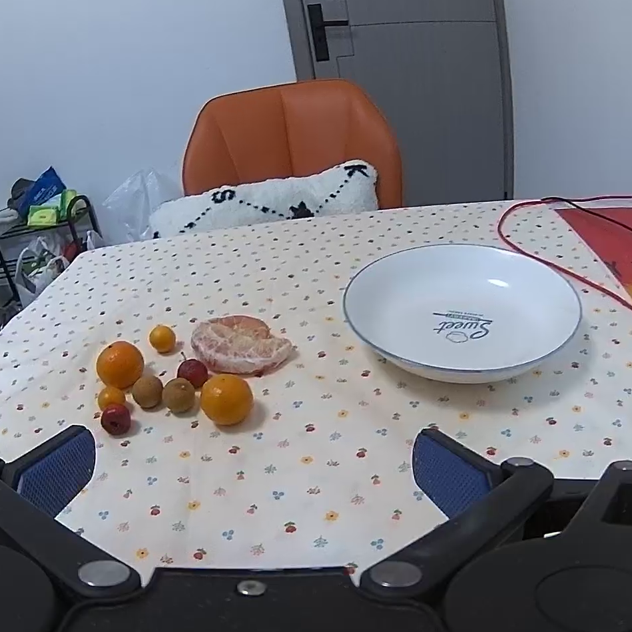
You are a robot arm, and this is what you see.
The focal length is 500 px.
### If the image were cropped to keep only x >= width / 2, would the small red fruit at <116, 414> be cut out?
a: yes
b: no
a

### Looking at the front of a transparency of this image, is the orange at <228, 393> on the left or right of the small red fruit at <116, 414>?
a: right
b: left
a

